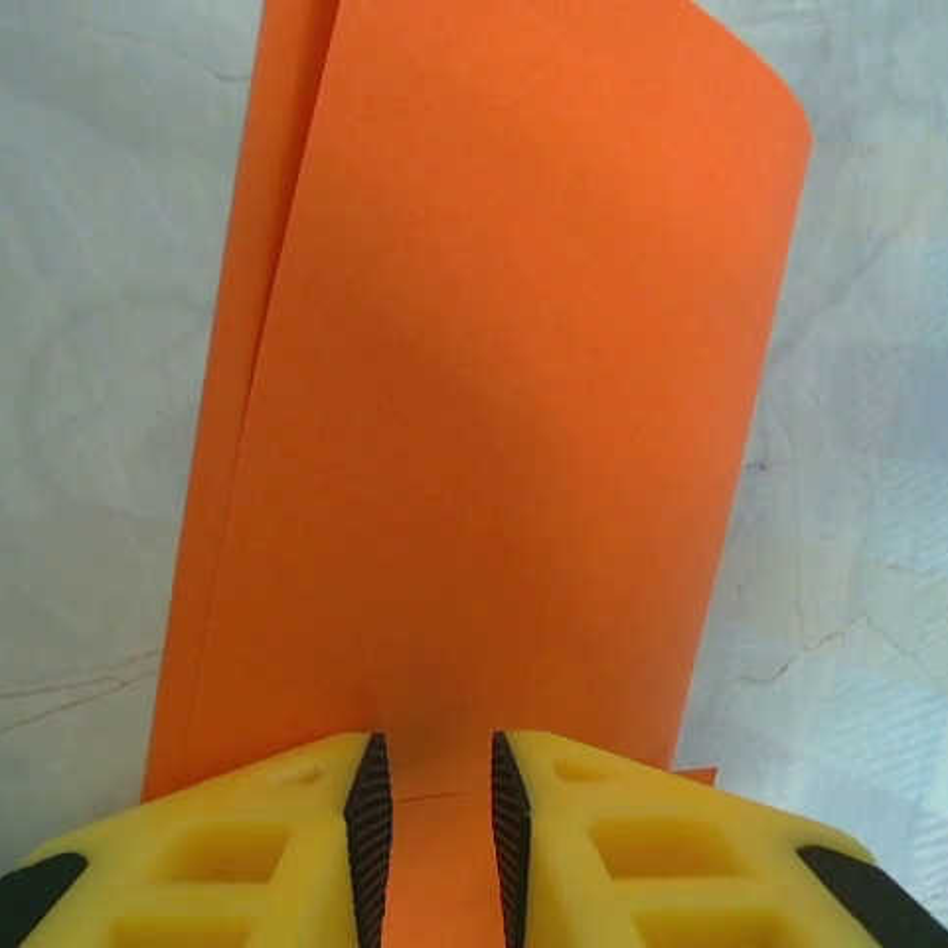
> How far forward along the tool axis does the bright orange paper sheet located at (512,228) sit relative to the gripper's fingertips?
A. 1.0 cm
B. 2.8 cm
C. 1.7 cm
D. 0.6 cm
B
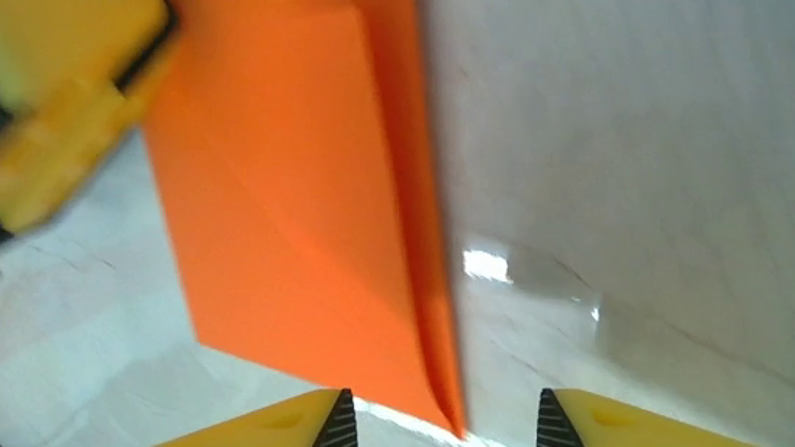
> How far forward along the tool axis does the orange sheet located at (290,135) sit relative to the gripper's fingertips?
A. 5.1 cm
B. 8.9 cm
A
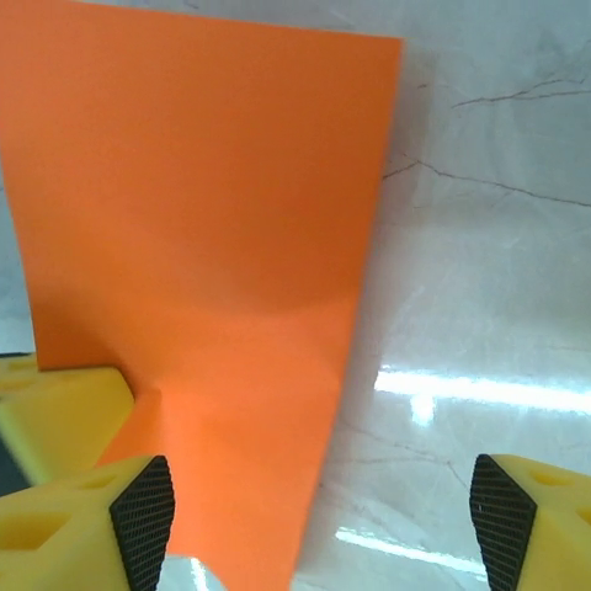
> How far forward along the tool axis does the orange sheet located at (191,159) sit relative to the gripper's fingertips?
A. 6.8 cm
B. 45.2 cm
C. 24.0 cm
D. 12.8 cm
A
